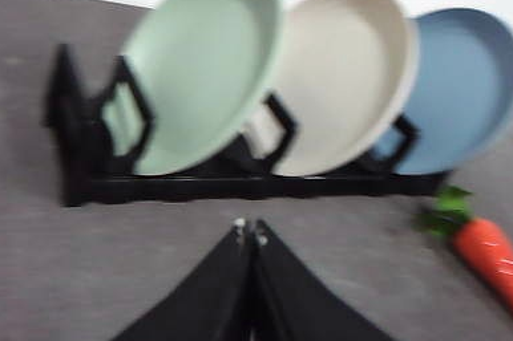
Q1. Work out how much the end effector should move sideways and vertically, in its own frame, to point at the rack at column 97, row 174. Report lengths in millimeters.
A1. It's 120mm left and 135mm down in the gripper's frame.

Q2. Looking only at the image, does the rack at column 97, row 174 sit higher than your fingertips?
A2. Yes.

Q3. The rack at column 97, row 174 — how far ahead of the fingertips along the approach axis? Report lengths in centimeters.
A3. Estimated 31.3cm.

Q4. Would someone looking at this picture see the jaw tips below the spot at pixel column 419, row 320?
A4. No.

